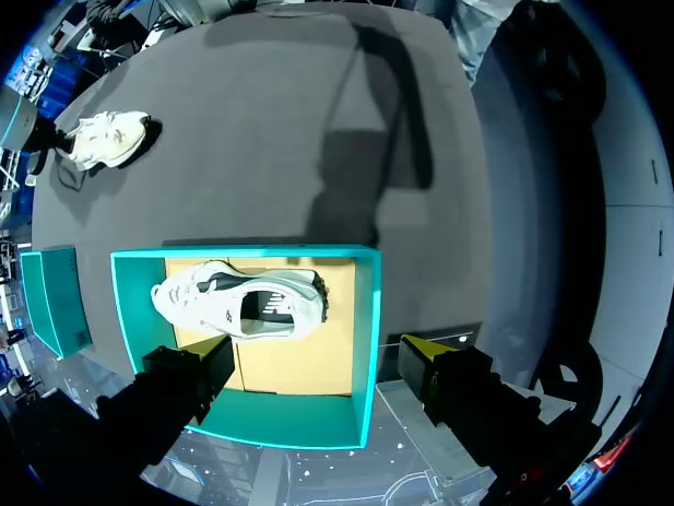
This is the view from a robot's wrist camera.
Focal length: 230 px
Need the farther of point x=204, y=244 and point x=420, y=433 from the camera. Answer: point x=204, y=244
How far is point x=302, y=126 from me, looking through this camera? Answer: ~35.1 cm
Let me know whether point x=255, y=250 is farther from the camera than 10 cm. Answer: yes
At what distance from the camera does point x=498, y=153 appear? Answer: ~37.6 cm
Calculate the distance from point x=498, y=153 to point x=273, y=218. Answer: ~48.1 cm
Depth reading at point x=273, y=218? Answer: ~36.1 cm
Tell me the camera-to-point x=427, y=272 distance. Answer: ~38.5 cm
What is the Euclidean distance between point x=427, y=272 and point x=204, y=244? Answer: ~39.4 cm
